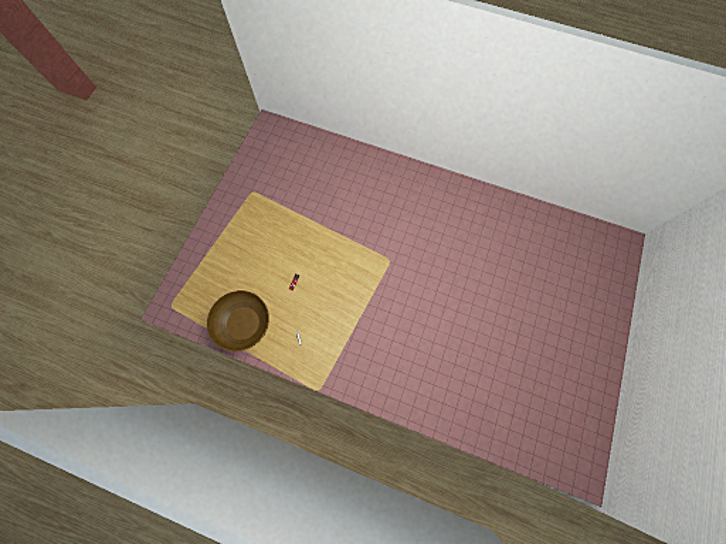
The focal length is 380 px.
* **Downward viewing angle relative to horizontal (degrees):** 72
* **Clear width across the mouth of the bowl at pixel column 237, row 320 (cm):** 16.0
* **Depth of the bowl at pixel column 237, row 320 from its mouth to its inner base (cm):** 4.5
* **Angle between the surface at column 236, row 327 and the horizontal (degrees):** 1
